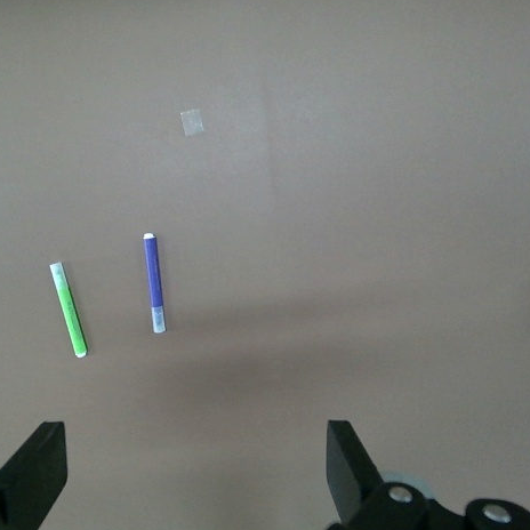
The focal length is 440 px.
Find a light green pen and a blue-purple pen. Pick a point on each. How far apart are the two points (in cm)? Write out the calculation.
Light green pen: pixel (57, 270), depth ≈ 59.1 cm
Blue-purple pen: pixel (149, 239), depth ≈ 57.7 cm
Offset across the image ≈ 13.1 cm
Depth offset = 59.1 - 57.7 = 1.4 cm
Straight-line distance = √(offset across the image² + depth offset²) = √(13.1² + 1.4²) = 13.2 cm
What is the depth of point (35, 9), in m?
0.549
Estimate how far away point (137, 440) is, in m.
0.623
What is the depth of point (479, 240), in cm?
55.5
